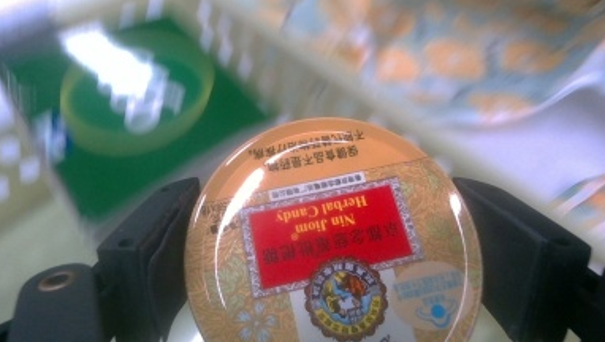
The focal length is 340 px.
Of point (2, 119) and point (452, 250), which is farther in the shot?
point (2, 119)

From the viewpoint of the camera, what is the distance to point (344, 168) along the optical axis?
0.231 ft

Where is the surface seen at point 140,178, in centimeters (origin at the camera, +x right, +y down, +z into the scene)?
(-5.1, 0.2, 10.7)

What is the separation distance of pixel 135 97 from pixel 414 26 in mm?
248

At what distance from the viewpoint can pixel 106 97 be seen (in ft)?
0.396

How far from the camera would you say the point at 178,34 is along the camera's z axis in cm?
14.2

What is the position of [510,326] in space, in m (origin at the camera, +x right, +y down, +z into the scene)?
(0.044, 0.033, 0.073)

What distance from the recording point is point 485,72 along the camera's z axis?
27.1 centimetres

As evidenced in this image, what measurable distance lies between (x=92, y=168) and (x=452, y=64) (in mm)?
260

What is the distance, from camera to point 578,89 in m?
0.272

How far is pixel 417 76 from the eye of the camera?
258 mm

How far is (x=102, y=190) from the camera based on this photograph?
10.3 cm

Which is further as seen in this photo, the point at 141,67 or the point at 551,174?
the point at 551,174

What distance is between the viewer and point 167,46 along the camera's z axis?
137 mm

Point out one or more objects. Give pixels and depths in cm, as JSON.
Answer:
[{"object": "round orange candy tin", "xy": [333, 246], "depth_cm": 6.4}]

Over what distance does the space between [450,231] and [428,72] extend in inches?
8.77

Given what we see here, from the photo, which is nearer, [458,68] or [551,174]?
[551,174]
